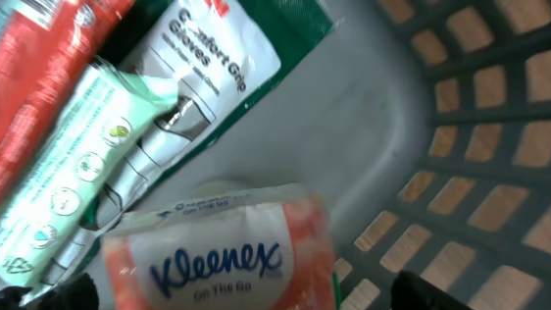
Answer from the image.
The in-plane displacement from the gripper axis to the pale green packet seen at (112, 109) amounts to 57 millimetres left and 39 millimetres up.
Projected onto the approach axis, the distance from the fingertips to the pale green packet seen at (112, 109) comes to 63 millimetres.
